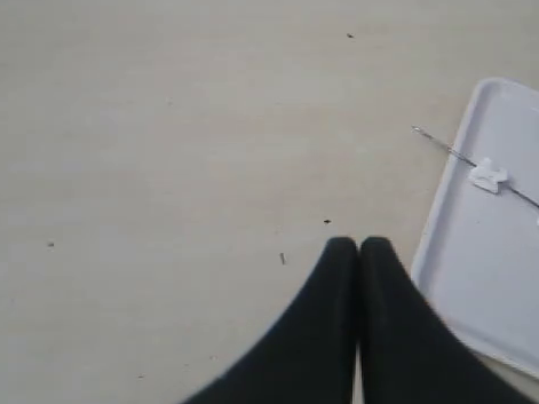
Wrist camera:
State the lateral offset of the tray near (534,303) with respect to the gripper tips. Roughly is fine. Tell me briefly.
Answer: Roughly 12 cm right.
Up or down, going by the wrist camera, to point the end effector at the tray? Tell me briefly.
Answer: Down, in the camera frame.
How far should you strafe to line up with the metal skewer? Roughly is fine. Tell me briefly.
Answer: Something like 7 cm right.
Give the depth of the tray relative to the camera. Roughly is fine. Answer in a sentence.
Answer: I'd estimate 38 cm.
